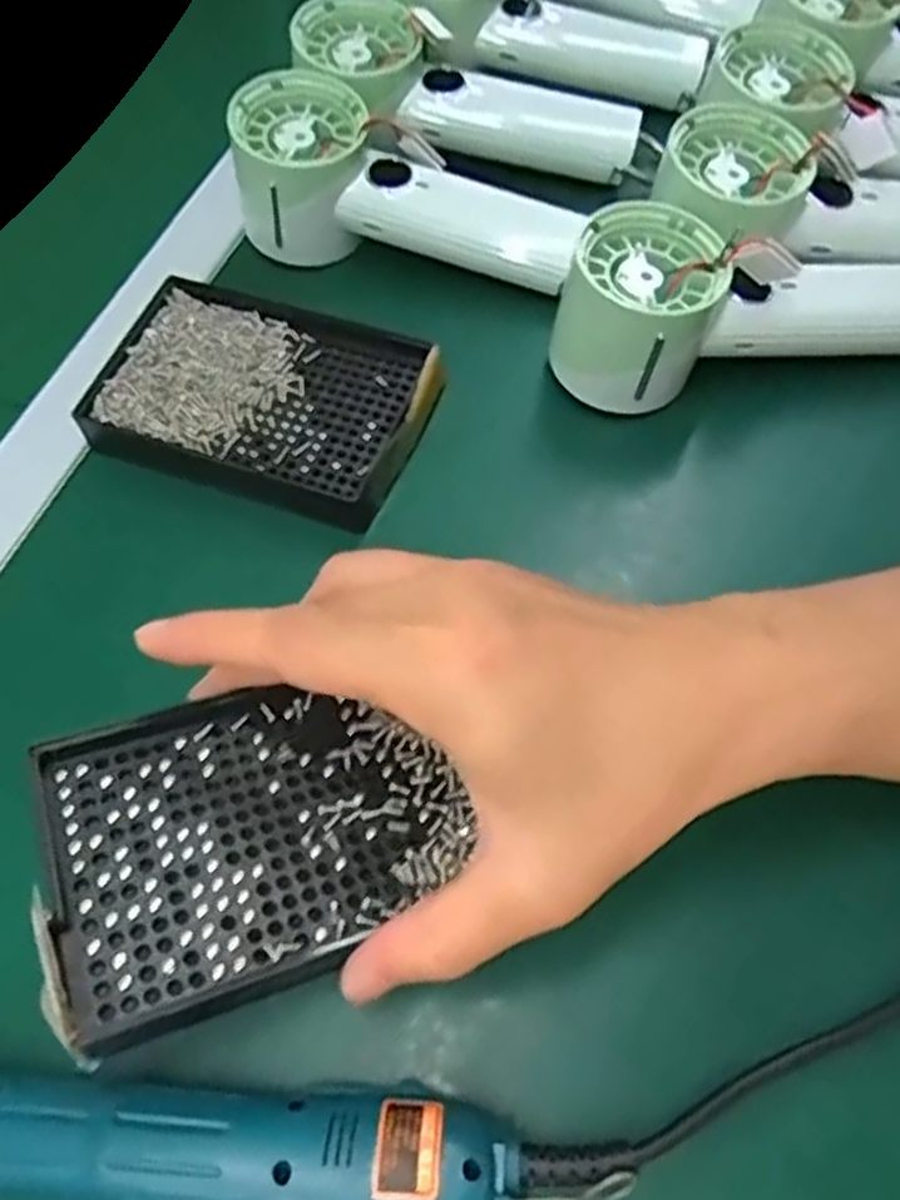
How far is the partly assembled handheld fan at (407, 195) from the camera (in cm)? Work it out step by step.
Opposite edges: (227, 112), (557, 294)
Physical size ~ 18.0 cm
Size in pixels = sqrt((557 - 227)**2 + (294 - 112)**2) = 377 px
Focal length ~ 900 px
Distance = focal length * physical size / size in pixels = 900 * 18.0 / 377 = 43.0 cm
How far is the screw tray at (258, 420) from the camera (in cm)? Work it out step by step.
Opposite edges: (117, 347), (418, 445)
Physical size ~ 13.9 cm
Size in pixels = sqrt((418 - 117)**2 + (445 - 347)**2) = 317 px
Distance = focal length * physical size / size in pixels = 900 * 13.9 / 317 = 39.5 cm
